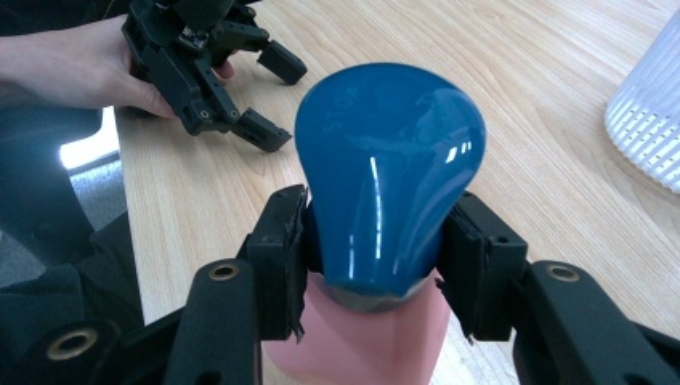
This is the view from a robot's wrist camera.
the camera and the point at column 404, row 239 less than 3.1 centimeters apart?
Nope

